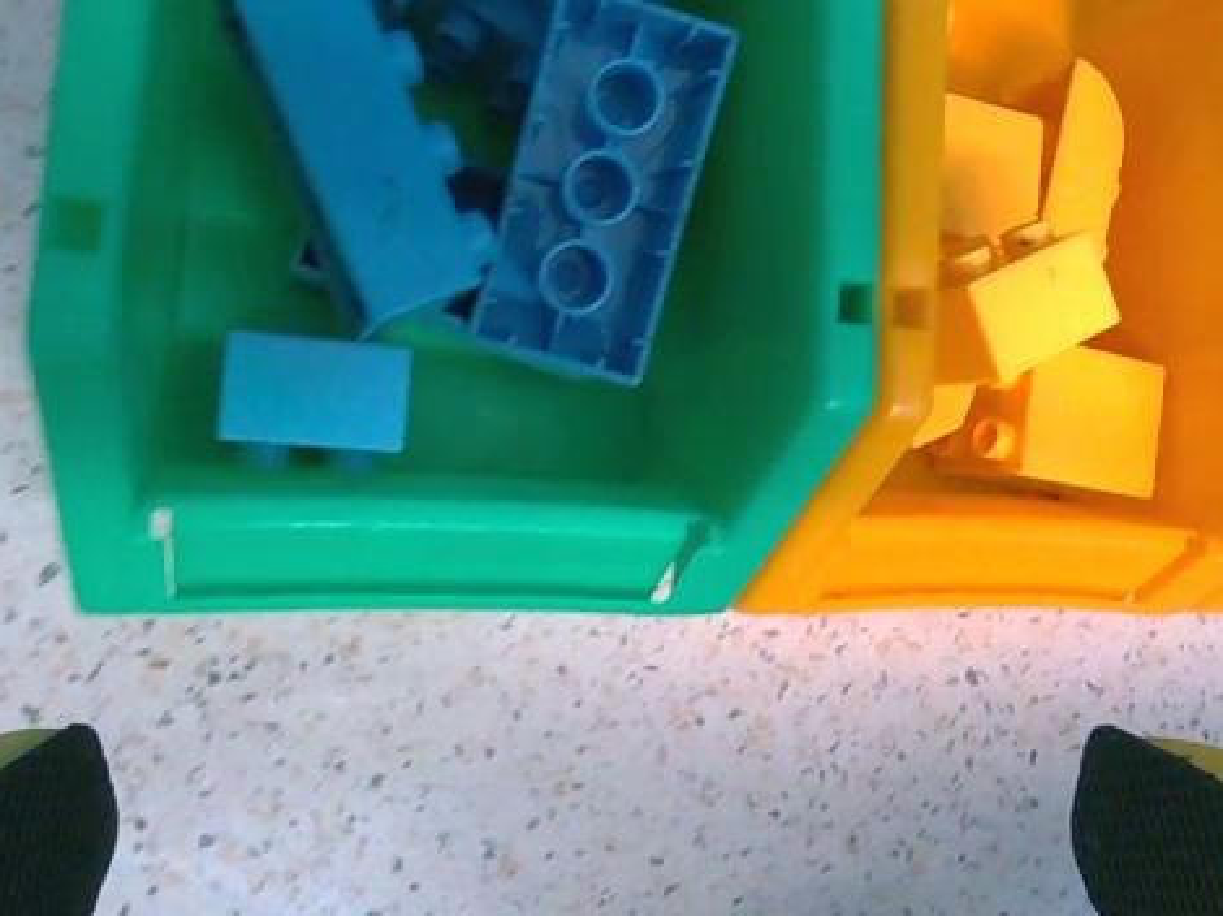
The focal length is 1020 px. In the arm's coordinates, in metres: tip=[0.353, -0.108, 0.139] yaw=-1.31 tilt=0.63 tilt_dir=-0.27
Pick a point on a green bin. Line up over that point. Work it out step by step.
Green bin: pixel (451, 547)
Going straight down, the gripper lands at: (387, 612)
Offset right in the picture ~ 0.005 m
Offset up in the picture ~ 0.016 m
Picture right, in the arm's axes = (cos(yaw), sin(yaw)) = (cos(-1.31), sin(-1.31)) = (0.258, -0.966)
Picture up, in the arm's axes = (-sin(yaw), cos(yaw)) = (0.966, 0.258)
Move = offset right * picture right + offset up * picture up = 0.005 * (0.258, -0.966) + 0.016 * (0.966, 0.258) = (0.017, -0.001) m
Target = tip + move = (0.353, -0.108) + (0.017, -0.001) = (0.370, -0.109) m
Distance to move = sqrt(0.017**2 + (-0.001)**2) = 0.017 m
Already lined up (within 0.02 m)? 0.017 < 0.02, so yes
